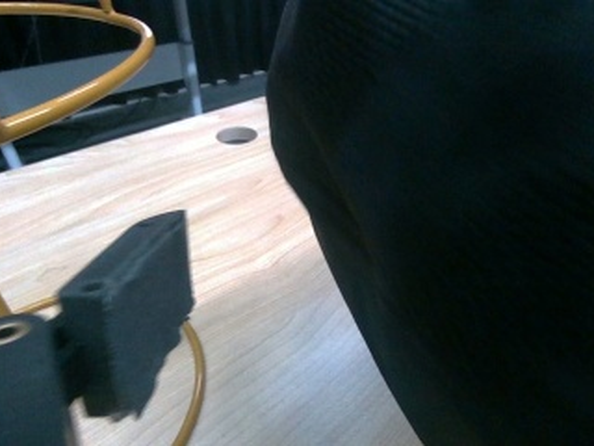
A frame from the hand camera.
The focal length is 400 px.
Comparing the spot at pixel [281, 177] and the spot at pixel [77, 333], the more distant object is the spot at pixel [281, 177].
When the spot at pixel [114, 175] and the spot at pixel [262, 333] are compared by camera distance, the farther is the spot at pixel [114, 175].
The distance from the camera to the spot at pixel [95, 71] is 61 inches.
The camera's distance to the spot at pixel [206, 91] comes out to 91 inches.
